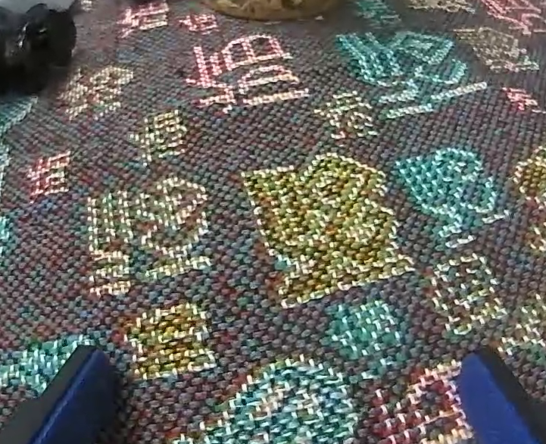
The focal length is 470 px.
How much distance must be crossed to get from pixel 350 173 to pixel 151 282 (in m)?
0.07

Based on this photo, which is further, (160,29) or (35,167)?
(160,29)

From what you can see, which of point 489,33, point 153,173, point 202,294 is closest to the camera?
point 202,294

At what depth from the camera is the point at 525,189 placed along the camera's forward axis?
0.458ft

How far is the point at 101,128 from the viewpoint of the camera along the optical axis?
169 mm

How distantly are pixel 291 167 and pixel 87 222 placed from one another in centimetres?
6.9

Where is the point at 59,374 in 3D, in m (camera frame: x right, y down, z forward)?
(-0.048, 0.034, 0.093)

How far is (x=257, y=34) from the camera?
0.665 ft

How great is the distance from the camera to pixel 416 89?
175 millimetres

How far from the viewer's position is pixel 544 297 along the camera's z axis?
0.12 metres

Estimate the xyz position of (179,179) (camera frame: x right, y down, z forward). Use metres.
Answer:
(-0.031, -0.014, 0.152)

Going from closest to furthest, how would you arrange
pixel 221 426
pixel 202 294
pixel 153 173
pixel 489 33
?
pixel 221 426, pixel 202 294, pixel 153 173, pixel 489 33

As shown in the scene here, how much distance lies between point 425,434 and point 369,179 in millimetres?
81

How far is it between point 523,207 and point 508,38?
0.12 m

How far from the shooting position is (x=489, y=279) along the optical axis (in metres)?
0.12

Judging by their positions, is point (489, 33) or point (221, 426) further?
point (489, 33)

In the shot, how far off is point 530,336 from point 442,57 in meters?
0.13

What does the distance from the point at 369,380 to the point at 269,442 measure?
0.095 ft

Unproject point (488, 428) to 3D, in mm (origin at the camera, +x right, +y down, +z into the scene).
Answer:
(47, 45, 88)

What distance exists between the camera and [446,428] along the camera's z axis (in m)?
0.10

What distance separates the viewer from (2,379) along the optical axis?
0.358 ft

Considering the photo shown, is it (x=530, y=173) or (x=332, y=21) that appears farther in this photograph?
(x=332, y=21)

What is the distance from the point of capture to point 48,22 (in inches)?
6.87
